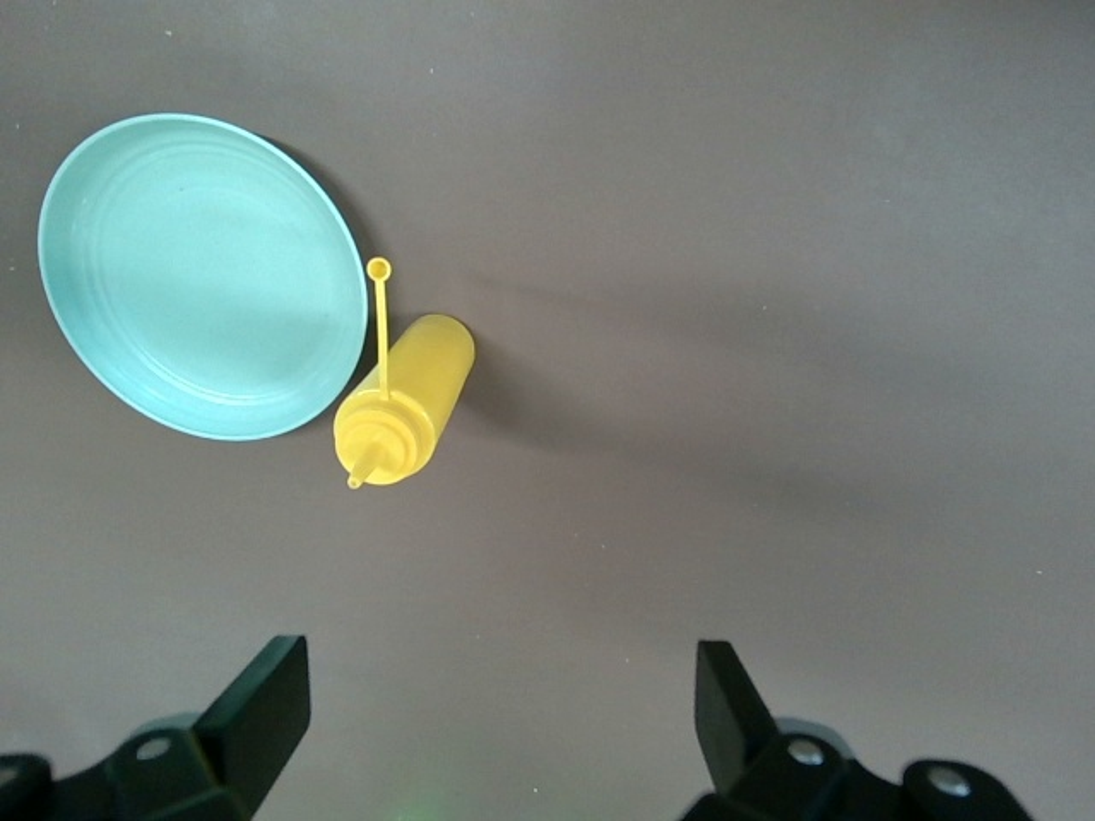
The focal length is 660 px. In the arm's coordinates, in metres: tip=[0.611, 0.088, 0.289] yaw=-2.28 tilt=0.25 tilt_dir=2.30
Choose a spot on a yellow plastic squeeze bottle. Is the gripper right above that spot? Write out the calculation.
Yellow plastic squeeze bottle: at (389, 423)
Spot straight below the gripper: (544, 349)
Error right in the image: about -0.066 m
Error up in the image: about 0.004 m
Image right, in the arm's axes = (cos(yaw), sin(yaw)) = (cos(-2.28), sin(-2.28)) = (-0.651, -0.759)
Image up, in the arm's axes = (-sin(yaw), cos(yaw)) = (0.759, -0.651)
Move = error right * image right + error up * image up = -0.066 * (-0.651, -0.759) + 0.004 * (0.759, -0.651) = (0.046, 0.047) m
Target = tip + move = (0.611, 0.088) + (0.046, 0.047) = (0.657, 0.135) m
Length of the move = sqrt(0.046^2 + 0.047^2) = 0.066 m
Lined up (within 0.02 m)? 0.066 >= 0.02, so no
